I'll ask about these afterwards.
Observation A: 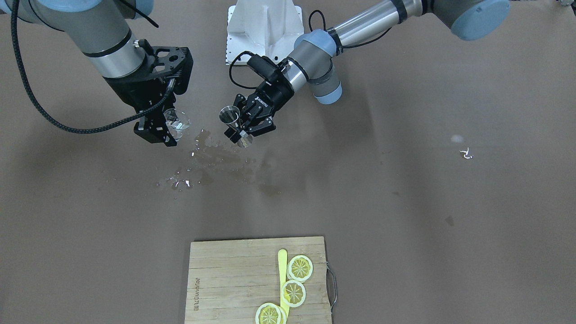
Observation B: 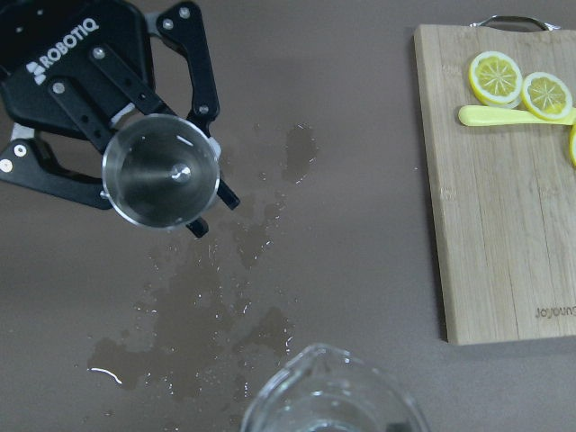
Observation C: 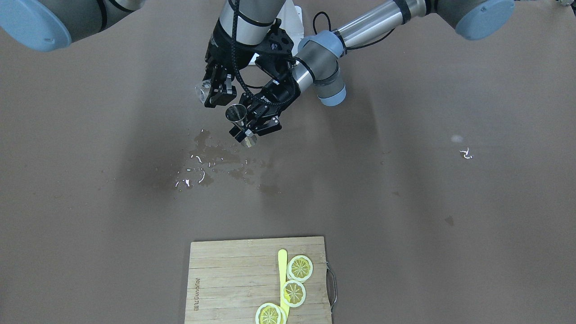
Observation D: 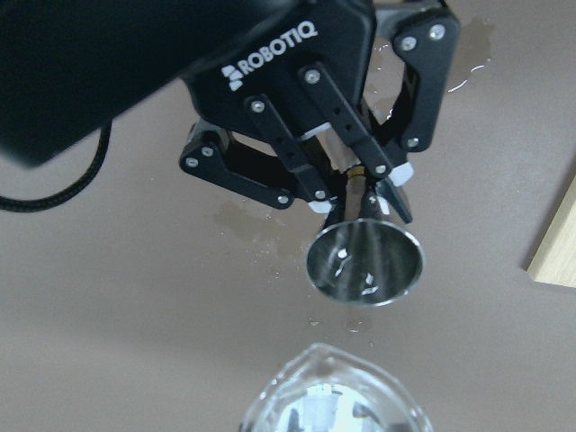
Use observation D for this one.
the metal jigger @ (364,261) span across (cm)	5
